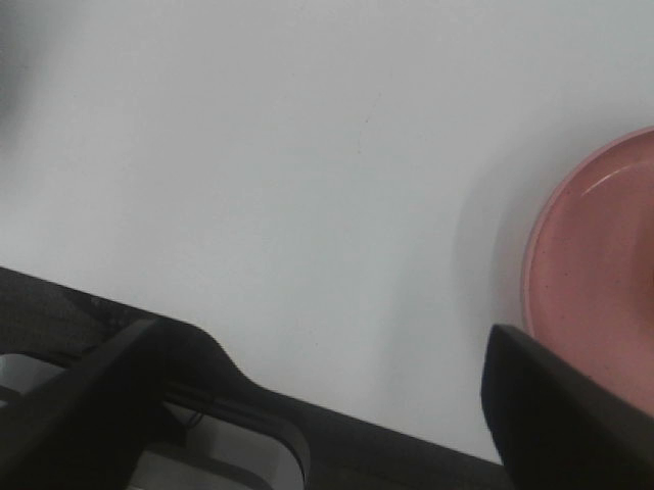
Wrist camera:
jaw tips to the pink plate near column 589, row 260 forward along the approach axis = 177 mm
end effector lateral offset to the pink plate = right 152 mm
